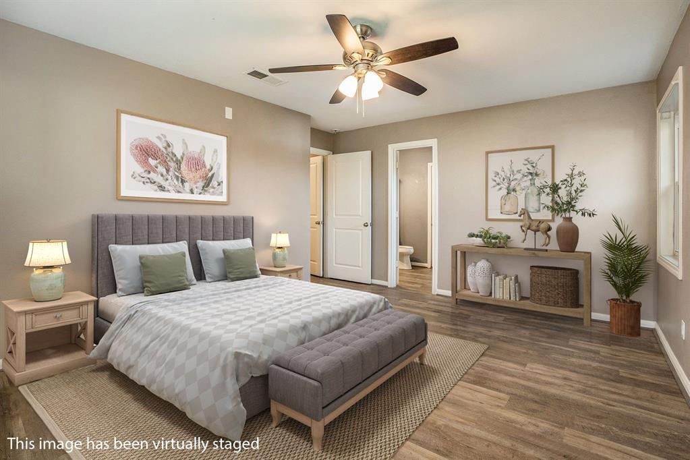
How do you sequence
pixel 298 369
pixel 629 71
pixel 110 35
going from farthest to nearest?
pixel 629 71 → pixel 110 35 → pixel 298 369

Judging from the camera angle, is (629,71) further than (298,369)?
Yes

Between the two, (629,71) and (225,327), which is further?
(629,71)

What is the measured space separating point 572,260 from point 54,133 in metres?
5.34

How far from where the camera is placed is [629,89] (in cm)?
386

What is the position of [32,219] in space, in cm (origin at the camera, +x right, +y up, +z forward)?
(-244, 8, 277)

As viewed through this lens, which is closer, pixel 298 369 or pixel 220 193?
pixel 298 369

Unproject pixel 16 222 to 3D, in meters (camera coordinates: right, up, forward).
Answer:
(-2.49, 0.06, 2.70)

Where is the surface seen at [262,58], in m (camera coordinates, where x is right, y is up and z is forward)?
(-0.76, 1.59, 3.30)

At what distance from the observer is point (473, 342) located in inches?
131

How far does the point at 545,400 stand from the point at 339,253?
14.3 ft

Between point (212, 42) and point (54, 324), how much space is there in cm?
251

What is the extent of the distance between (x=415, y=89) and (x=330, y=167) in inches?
138

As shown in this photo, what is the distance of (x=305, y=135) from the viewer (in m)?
5.20

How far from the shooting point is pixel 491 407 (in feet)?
7.22

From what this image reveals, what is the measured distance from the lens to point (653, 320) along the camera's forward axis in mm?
3742

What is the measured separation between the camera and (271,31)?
2822mm

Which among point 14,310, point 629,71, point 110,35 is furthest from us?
point 629,71

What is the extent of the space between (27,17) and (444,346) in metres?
4.21

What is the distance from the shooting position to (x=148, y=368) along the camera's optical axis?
2.15m

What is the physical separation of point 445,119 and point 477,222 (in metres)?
1.54

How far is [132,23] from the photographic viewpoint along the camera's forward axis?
2.72 metres

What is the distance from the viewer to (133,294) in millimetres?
3004
